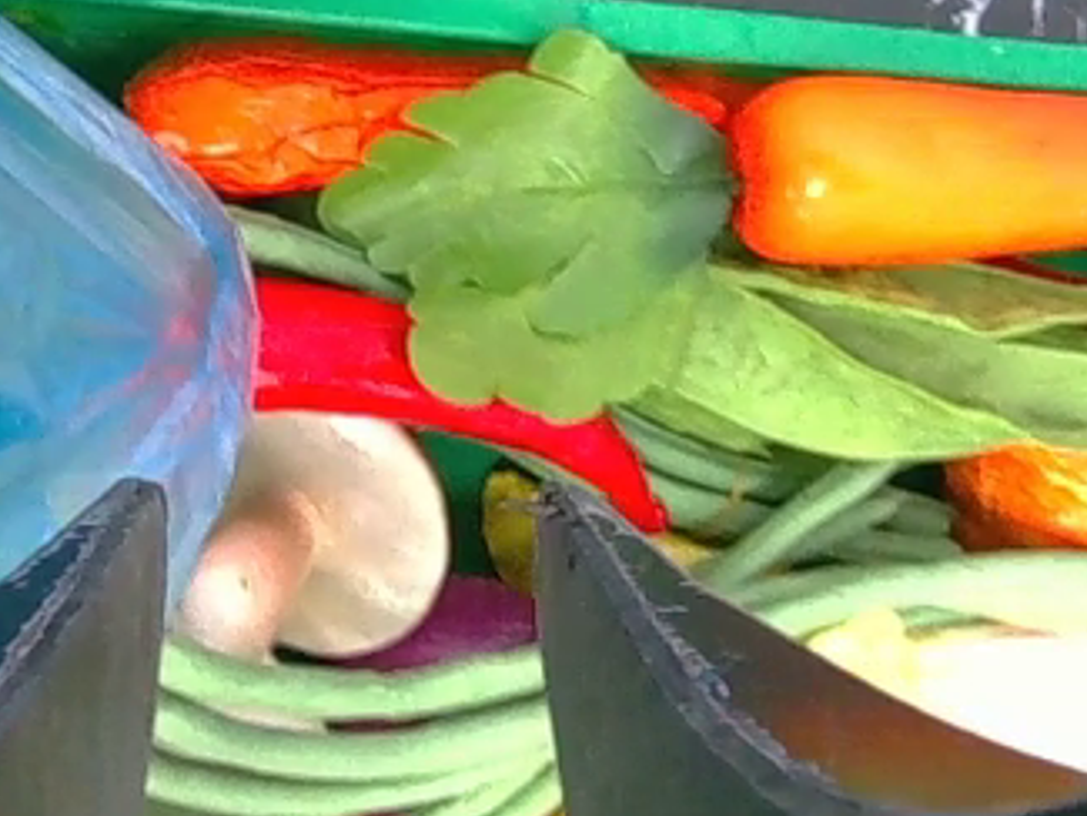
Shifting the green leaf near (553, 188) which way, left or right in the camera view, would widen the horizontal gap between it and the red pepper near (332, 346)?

right

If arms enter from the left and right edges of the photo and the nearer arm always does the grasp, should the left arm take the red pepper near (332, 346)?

yes

